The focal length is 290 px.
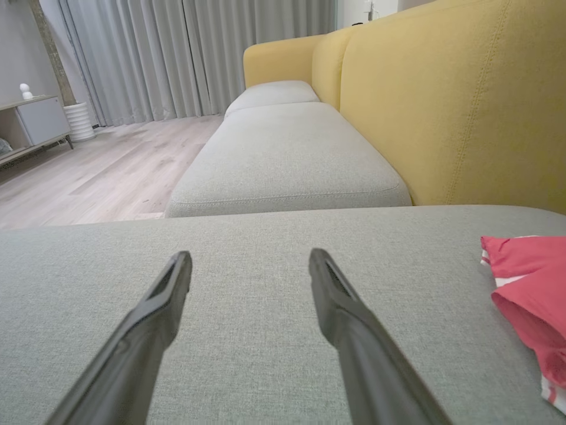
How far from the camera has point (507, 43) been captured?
48.1cm

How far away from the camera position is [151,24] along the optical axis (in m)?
3.137

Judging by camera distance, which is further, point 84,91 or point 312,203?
point 84,91

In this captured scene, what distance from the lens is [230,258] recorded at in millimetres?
355

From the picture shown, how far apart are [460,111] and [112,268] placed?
0.610 metres

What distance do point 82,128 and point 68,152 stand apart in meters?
0.452

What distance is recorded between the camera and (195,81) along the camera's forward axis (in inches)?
134.51

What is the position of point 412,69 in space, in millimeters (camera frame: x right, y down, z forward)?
(286, -318, 707)

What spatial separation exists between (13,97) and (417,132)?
10.539 ft

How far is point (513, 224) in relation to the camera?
425mm

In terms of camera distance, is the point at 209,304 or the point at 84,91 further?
the point at 84,91

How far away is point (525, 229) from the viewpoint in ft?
1.352

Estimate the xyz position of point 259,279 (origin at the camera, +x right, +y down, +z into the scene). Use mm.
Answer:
(-26, 74, 317)

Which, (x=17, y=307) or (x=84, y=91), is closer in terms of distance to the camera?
(x=17, y=307)

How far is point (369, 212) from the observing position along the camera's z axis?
0.478 metres

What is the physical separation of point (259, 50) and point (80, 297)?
2.906m

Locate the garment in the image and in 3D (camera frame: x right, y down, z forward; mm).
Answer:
(558, 306), at (203, 70, 226)

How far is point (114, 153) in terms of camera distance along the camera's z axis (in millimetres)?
2348
